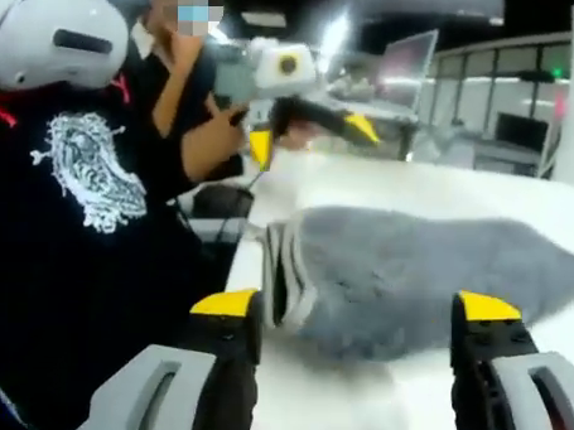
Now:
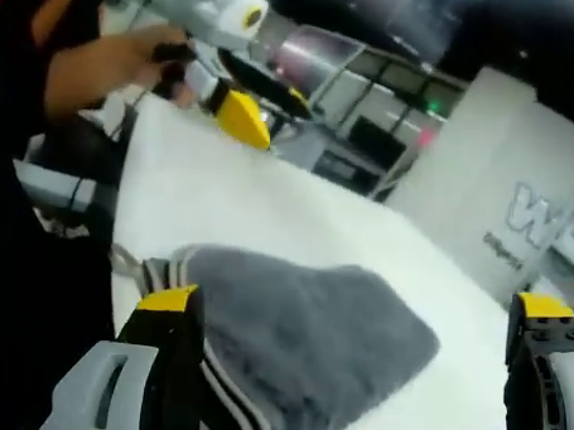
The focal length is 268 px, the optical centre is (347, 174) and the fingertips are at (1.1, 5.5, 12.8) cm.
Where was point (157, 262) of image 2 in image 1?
[278, 227]
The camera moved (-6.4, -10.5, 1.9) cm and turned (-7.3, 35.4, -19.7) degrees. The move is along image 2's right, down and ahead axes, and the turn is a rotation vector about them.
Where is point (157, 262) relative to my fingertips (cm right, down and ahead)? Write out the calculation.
Same point in image 1: (278, 227)
Lens distortion: too large to triangulate
Depth by eye ≈ 17.0 cm
Right of the camera ≈ -15.6 cm
Down from the camera ≈ 7.3 cm
Offset = (right, down, depth) - fingertips = (-15.6, 7.3, 17.0) - (1.1, 5.5, 12.8) = (-16.7, 1.8, 4.2) cm
Between the fingers? no
